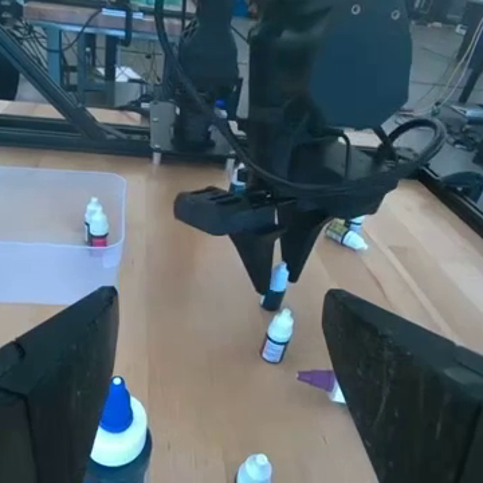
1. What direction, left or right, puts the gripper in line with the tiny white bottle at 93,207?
Left
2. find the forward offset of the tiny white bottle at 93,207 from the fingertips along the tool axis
Approximately 12.1 in
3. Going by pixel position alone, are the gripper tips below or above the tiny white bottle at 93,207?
Below
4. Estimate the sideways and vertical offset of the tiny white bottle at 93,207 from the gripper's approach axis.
Left 3.9 in, down 2.5 in
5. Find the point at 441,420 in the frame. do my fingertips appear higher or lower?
Higher
